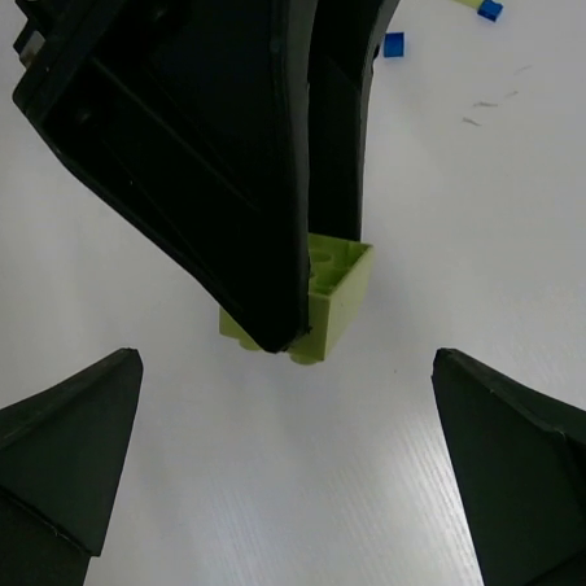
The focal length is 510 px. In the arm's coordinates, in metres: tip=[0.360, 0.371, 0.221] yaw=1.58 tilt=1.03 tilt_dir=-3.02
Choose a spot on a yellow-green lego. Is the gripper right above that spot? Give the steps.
Yellow-green lego: at (341, 263)
Spot straight below the gripper: (285, 360)
Error right in the image: about 0.015 m
Error up in the image: about 0.031 m
Image right, in the arm's axes = (cos(yaw), sin(yaw)) = (cos(1.58), sin(1.58)) = (-0.009, 1.000)
Image up, in the arm's axes = (-sin(yaw), cos(yaw)) = (-1.000, -0.009)
Move = error right * image right + error up * image up = 0.015 * (-0.009, 1.000) + 0.031 * (-1.000, -0.009) = (-0.031, 0.015) m
New position = tip + move = (0.360, 0.371) + (-0.031, 0.015) = (0.329, 0.386) m
Length of the move = sqrt((-0.031)^2 + 0.015^2) = 0.034 m
Lined up (within 0.02 m)? 0.034 >= 0.02, so no
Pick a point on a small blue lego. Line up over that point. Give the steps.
Small blue lego: at (490, 8)
Spot straight below the gripper: (285, 360)
Error right in the image: about 0.118 m
Error up in the image: about 0.271 m
Image right, in the arm's axes = (cos(yaw), sin(yaw)) = (cos(1.58), sin(1.58)) = (-0.009, 1.000)
Image up, in the arm's axes = (-sin(yaw), cos(yaw)) = (-1.000, -0.009)
Move = error right * image right + error up * image up = 0.118 * (-0.009, 1.000) + 0.271 * (-1.000, -0.009) = (-0.272, 0.116) m
New position = tip + move = (0.360, 0.371) + (-0.272, 0.116) = (0.088, 0.487) m
Length of the move = sqrt((-0.272)^2 + 0.116^2) = 0.296 m
Already lined up (within 0.02 m)? 0.296 >= 0.02, so no
